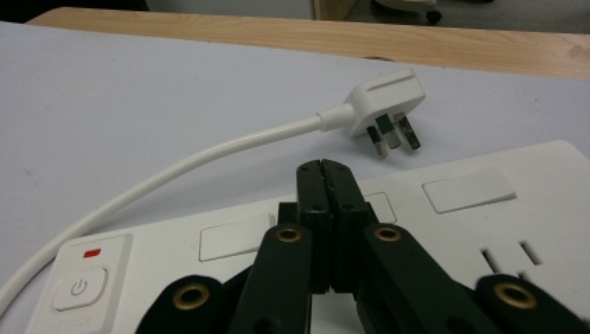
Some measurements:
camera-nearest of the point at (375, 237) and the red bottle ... not in view
range to the point at (294, 259) ... 62 millimetres
true distance the point at (167, 118) to the point at (20, 274) ... 118 millimetres
plug in view ... yes
